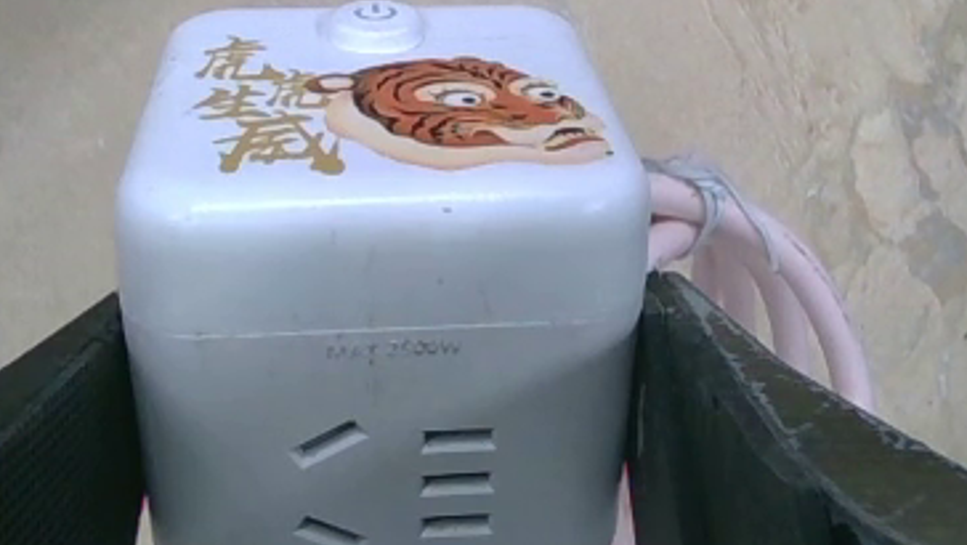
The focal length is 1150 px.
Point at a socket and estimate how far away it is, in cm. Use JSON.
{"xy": [386, 229], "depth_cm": 11.3}
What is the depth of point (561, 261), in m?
0.116
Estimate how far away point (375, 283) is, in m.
0.114
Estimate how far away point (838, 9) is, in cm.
39.7
